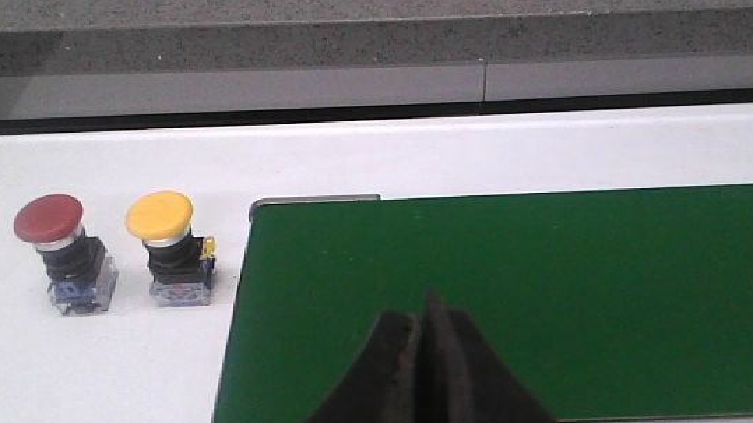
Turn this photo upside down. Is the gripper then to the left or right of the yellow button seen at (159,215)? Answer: left
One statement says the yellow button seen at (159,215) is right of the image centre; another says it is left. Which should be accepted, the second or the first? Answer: the second
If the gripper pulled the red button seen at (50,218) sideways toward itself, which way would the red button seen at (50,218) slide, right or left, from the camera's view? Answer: right
